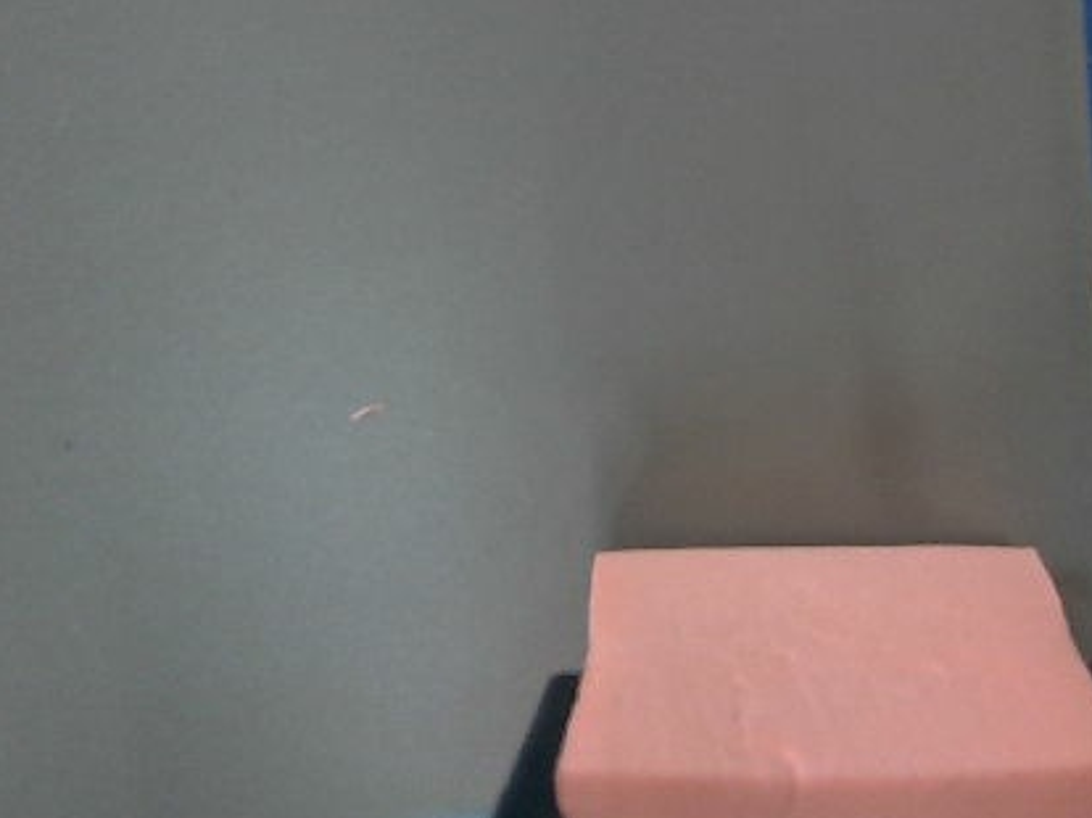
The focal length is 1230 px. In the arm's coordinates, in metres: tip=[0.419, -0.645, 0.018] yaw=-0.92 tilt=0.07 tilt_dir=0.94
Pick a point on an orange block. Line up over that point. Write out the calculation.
Orange block: at (824, 734)
Going straight down, the gripper lands at: (824, 733)
Error right in the image: about -0.002 m
Error up in the image: about 0.014 m
Image right, in the arm's axes = (cos(yaw), sin(yaw)) = (cos(-0.92), sin(-0.92)) = (0.606, -0.796)
Image up, in the arm's axes = (-sin(yaw), cos(yaw)) = (0.796, 0.606)
Move = error right * image right + error up * image up = -0.002 * (0.606, -0.796) + 0.014 * (0.796, 0.606) = (0.010, 0.010) m
New position = tip + move = (0.419, -0.645) + (0.010, 0.010) = (0.429, -0.635) m
Distance to move = sqrt(0.010^2 + 0.010^2) = 0.014 m
Lined up already (within 0.02 m)? 0.014 < 0.02, so yes
